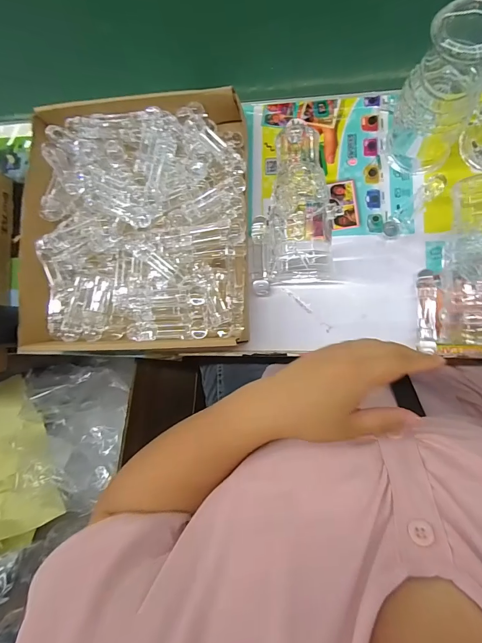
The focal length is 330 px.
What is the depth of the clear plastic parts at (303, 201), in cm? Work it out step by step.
Opposite edges: (299, 119), (299, 283)
Physical size ≈ 19.3 cm
Apparent size = 283 − 119 = 164 px
Distance = focal length × physical size ÷ apparent size = 330 × 19.3 ÷ 164 = 38.8 cm
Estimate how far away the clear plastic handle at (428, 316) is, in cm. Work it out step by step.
Opposite edges: (427, 269), (427, 353)
Physical size ≈ 9.6 cm
Apparent size = 353 − 269 = 84 px
Distance = focal length × physical size ÷ apparent size = 330 × 9.6 ÷ 84 = 37.7 cm
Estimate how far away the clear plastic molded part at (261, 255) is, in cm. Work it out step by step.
Opposite edges: (257, 216), (261, 296)
Physical size ≈ 9.8 cm
Apparent size = √((261 − 257)² + (296 − 216)²) = 80 px
Distance = focal length × physical size ÷ apparent size = 330 × 9.8 ÷ 80 = 40.4 cm
